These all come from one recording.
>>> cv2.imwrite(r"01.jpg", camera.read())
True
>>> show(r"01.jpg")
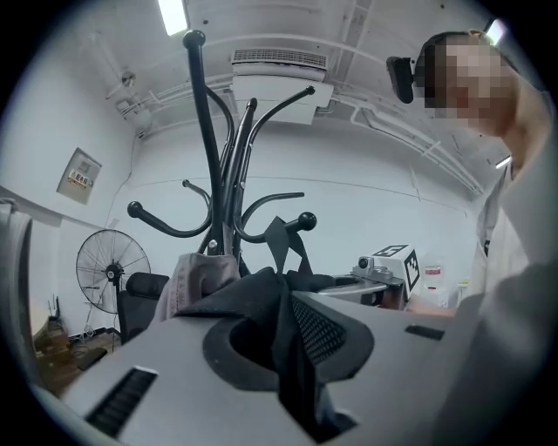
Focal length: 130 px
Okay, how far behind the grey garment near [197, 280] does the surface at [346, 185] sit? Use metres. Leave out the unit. 1.25
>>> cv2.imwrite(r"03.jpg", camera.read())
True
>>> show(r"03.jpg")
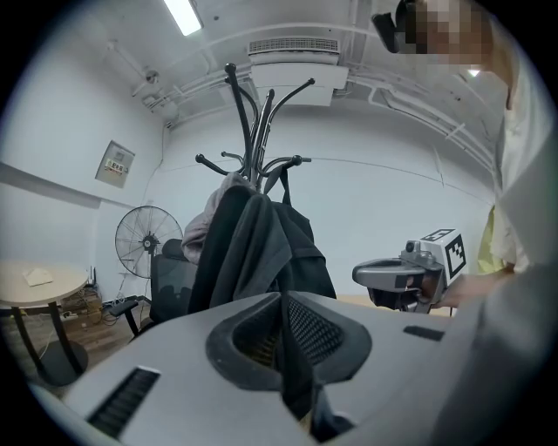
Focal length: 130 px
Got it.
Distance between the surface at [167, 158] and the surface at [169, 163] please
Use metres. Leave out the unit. 0.15
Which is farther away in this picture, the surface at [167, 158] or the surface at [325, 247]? surface at [167, 158]
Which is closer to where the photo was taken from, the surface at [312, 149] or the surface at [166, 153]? surface at [312, 149]
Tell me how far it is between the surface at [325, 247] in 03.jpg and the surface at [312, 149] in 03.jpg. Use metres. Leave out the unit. 1.08
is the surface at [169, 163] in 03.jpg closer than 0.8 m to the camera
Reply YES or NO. NO
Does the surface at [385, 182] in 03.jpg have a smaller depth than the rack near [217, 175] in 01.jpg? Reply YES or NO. NO
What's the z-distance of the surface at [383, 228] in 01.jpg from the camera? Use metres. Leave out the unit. 1.28
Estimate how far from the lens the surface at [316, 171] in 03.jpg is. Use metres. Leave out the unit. 1.31
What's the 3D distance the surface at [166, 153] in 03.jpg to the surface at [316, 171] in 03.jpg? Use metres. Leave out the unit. 2.41
